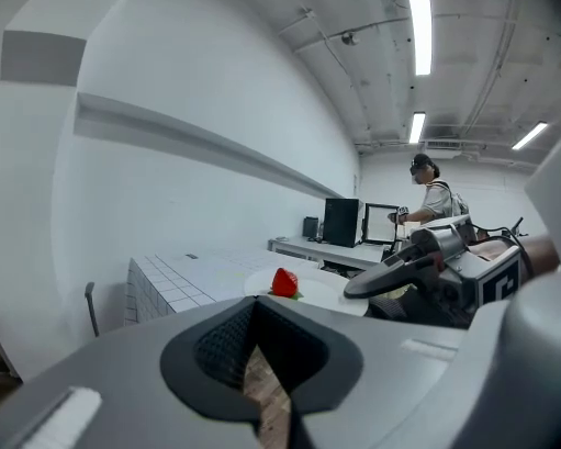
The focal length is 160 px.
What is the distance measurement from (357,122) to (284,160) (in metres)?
2.24

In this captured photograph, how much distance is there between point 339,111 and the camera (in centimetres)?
238.9

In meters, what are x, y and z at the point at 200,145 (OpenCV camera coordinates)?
(-0.477, -0.485, 0.873)

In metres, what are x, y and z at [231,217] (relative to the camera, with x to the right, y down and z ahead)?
(-0.343, -0.046, 1.119)

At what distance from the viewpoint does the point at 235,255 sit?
3.064 feet

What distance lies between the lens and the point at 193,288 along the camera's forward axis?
0.49 m

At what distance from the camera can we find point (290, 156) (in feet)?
4.69

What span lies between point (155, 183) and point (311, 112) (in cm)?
179.7

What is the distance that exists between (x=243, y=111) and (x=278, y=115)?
0.41 m

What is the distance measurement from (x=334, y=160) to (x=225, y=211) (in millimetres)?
1890

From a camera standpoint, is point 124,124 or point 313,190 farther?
point 313,190

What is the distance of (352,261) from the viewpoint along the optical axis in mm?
1176

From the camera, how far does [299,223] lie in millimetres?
1847

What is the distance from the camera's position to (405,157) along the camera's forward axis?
316.3 cm

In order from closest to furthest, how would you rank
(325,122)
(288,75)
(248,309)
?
(248,309)
(288,75)
(325,122)

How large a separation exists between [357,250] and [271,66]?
178.8 cm

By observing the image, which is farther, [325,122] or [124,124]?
[325,122]

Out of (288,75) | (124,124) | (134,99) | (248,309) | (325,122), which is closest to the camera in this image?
(248,309)

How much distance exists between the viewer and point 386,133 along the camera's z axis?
9.211 feet

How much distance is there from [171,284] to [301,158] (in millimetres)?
1519

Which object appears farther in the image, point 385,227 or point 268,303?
point 385,227

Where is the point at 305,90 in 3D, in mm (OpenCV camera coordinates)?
(334, -1533, 1605)

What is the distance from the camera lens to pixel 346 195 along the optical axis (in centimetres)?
284.7
